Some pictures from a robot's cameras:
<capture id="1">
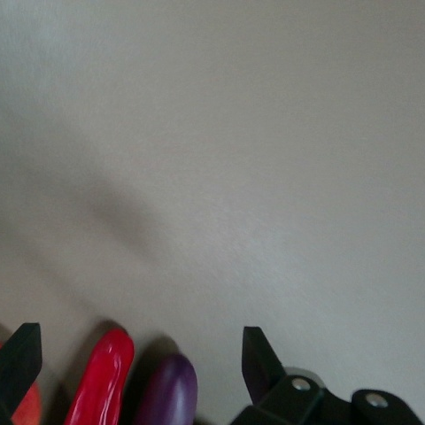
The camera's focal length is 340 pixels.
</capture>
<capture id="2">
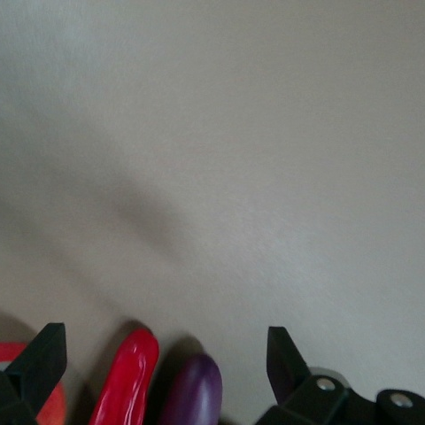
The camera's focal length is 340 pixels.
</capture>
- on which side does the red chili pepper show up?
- left
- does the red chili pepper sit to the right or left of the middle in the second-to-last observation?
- left
